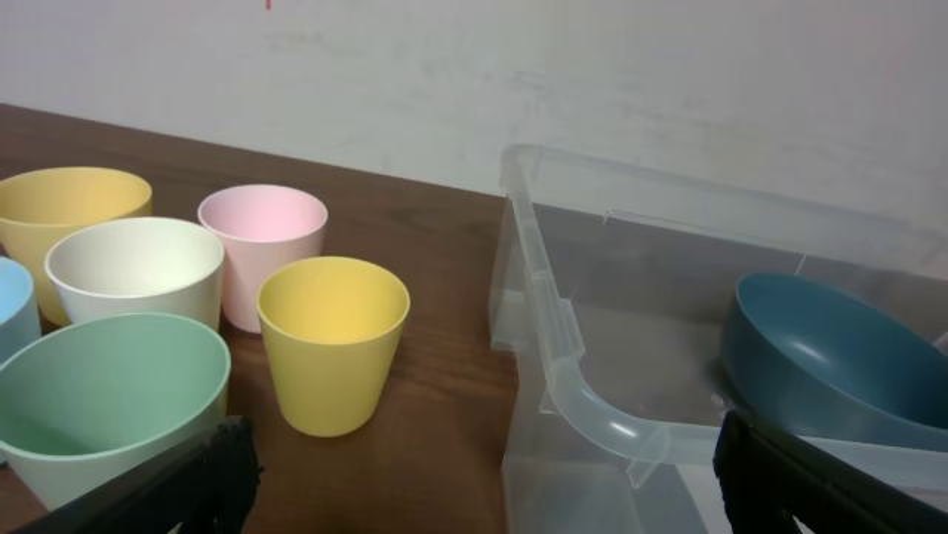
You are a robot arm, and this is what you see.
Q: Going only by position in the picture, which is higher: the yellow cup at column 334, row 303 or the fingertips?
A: the yellow cup at column 334, row 303
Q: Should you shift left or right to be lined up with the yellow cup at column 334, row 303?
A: left
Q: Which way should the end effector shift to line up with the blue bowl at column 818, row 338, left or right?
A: right
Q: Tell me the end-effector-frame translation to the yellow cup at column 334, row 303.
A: 8.7 cm left, 7.6 cm down, 18.2 cm forward
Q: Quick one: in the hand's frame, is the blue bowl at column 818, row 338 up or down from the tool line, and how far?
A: 16.2 cm down
